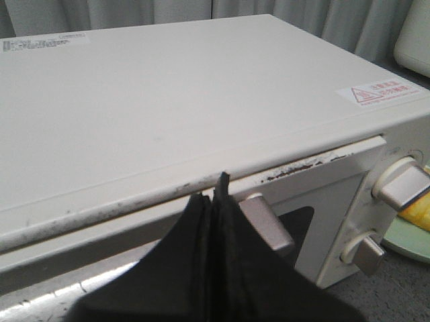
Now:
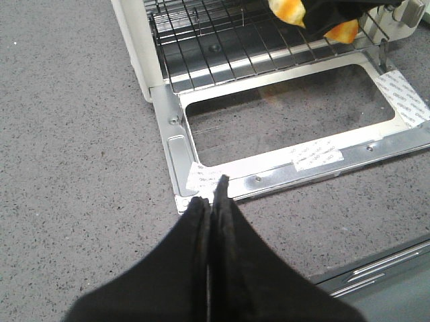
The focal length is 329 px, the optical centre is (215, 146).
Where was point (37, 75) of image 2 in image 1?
out of view
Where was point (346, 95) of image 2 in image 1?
out of view
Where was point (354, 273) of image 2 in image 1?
out of view
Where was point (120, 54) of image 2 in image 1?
out of view
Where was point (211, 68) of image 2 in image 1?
out of view
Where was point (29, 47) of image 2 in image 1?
out of view
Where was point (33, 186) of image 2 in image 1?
out of view
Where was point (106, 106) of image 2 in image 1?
out of view
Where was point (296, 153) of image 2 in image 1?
out of view
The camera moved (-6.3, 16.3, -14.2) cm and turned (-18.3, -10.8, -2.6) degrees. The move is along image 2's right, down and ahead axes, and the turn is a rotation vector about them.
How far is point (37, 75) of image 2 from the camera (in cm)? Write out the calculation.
In image 1: out of view, so can't triangulate
Estimated depth ≈ 46.9 cm
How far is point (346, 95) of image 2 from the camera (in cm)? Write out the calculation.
In image 1: out of view, so can't triangulate
Estimated depth ≈ 41.4 cm
